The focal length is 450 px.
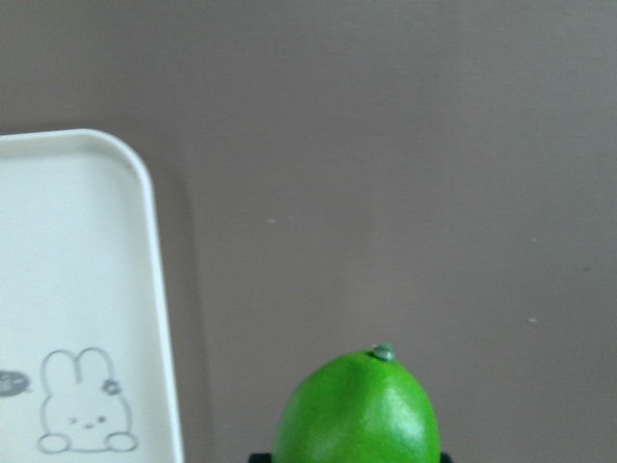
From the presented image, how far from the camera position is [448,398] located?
0.247m

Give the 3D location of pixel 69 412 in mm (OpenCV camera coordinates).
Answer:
(-140, 106, 259)

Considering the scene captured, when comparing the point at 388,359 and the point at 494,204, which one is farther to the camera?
the point at 494,204

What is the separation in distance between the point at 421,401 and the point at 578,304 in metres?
0.145

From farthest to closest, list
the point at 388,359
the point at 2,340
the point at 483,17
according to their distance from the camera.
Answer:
the point at 2,340, the point at 483,17, the point at 388,359

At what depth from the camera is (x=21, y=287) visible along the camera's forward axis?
0.831 ft

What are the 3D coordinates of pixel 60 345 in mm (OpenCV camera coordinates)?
(-143, 66, 255)

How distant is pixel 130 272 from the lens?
249 millimetres

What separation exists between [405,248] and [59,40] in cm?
21.8

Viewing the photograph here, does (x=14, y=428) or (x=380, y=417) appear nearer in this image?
(x=380, y=417)

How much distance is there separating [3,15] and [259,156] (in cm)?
16.0

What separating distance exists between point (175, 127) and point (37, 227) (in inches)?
3.82

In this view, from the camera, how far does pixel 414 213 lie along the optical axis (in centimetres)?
23.9

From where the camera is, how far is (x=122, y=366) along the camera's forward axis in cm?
25.4

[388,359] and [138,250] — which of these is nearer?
[388,359]

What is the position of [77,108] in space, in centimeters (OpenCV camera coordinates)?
(-12.7, -6.6, 24.3)

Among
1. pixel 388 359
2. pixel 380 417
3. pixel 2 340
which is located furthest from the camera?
pixel 2 340

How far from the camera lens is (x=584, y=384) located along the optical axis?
0.243 metres

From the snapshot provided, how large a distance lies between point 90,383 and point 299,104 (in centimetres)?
19.7

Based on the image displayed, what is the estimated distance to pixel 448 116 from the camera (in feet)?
0.765

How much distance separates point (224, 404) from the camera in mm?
255

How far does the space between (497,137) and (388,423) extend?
165mm

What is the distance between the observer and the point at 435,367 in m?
0.246
